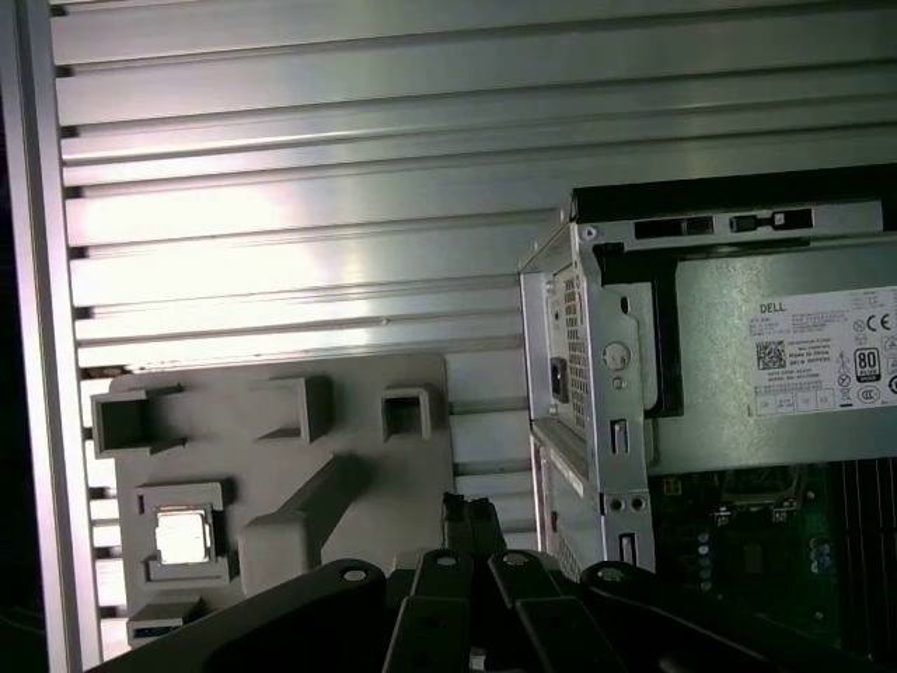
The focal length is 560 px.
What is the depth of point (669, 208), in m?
0.186
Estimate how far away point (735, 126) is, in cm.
34.7
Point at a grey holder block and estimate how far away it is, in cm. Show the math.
Pixel: (126, 431)
Edge pixels: (135, 390), (140, 455)
Span in pixels = √((140 - 135)² + (455 - 390)²) = 65 px
Actual span ≈ 3.7 cm
Depth = focal length · actual span / span in pixels = 560 · 3.7 / 65 = 31.9 cm
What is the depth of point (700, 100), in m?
0.347
